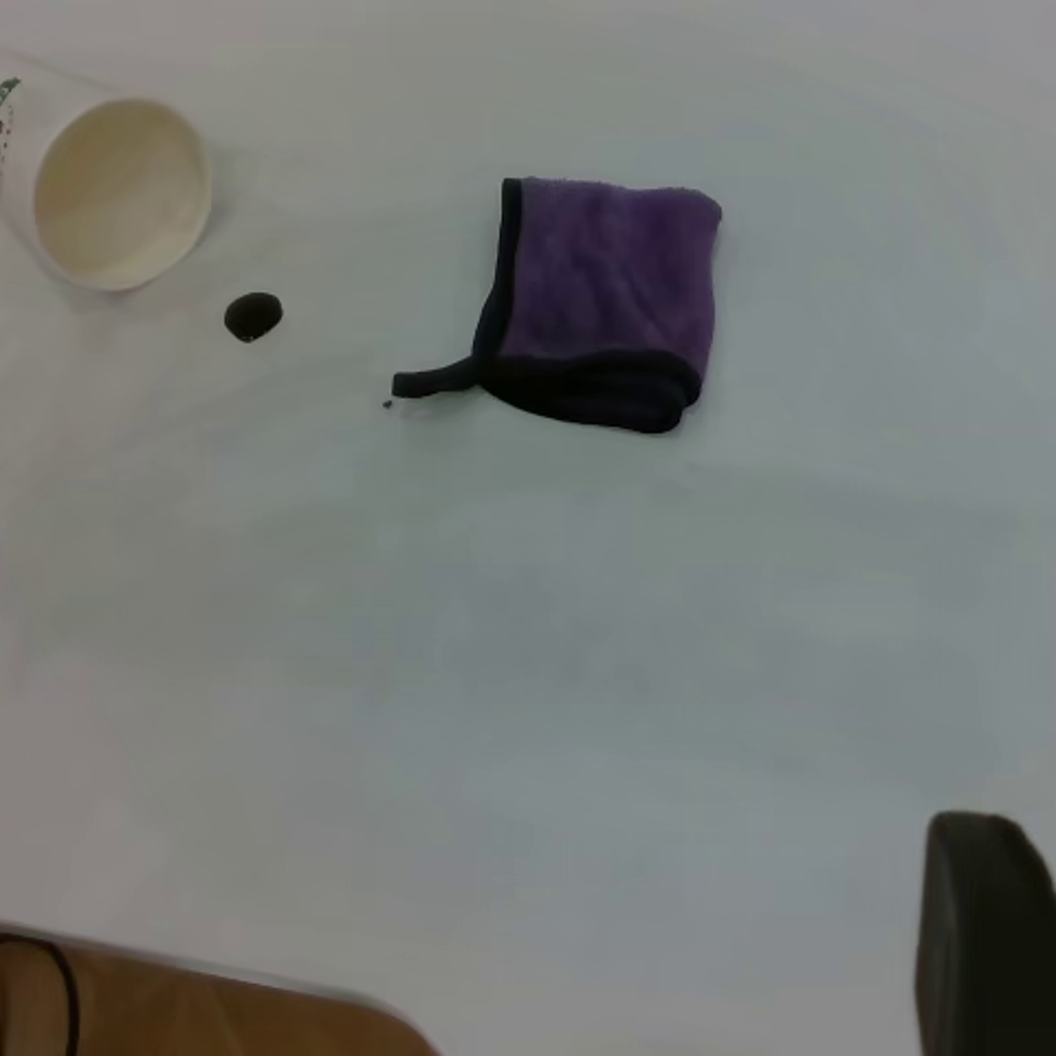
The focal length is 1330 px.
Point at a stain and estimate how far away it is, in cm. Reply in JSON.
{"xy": [251, 317], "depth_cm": 60.8}
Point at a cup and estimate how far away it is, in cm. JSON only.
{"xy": [95, 177], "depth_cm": 60.8}
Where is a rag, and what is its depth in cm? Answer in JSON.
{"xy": [595, 295], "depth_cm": 58.2}
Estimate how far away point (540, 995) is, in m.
0.453
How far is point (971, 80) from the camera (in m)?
0.666
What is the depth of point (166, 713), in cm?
51.1
